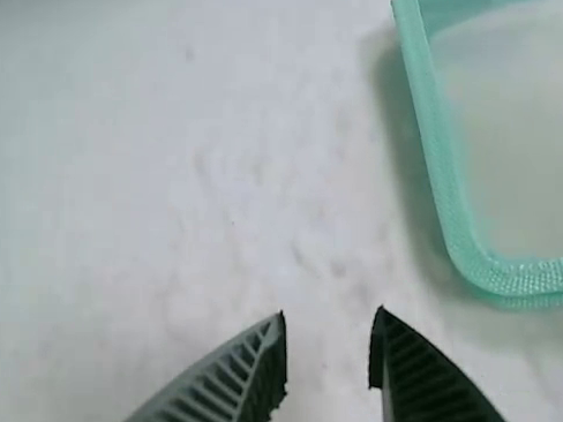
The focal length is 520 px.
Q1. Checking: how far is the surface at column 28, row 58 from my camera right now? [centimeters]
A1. Depth: 29.6 cm.

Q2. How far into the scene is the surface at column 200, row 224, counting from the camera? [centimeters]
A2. About 21.4 cm from the camera.

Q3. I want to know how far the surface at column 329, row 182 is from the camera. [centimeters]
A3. Close to 20.4 cm.

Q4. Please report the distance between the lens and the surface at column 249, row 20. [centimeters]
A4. About 25.7 cm from the camera.

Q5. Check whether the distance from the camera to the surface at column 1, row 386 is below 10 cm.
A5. No.

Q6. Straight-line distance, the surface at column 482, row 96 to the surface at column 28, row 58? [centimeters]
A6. Close to 23.8 cm.

